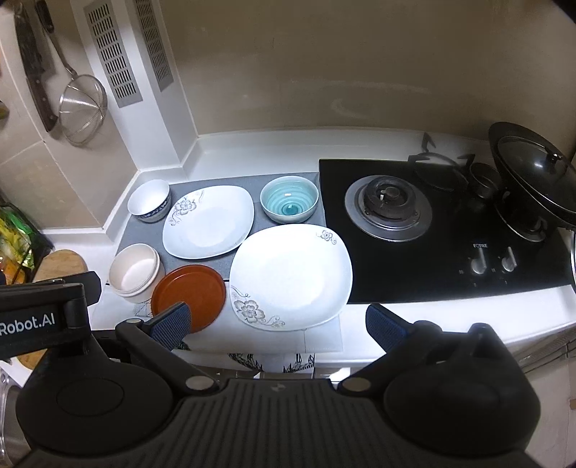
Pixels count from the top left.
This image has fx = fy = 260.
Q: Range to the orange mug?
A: not in this picture
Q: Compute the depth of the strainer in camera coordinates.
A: 396 millimetres
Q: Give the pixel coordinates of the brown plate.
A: x=189, y=295
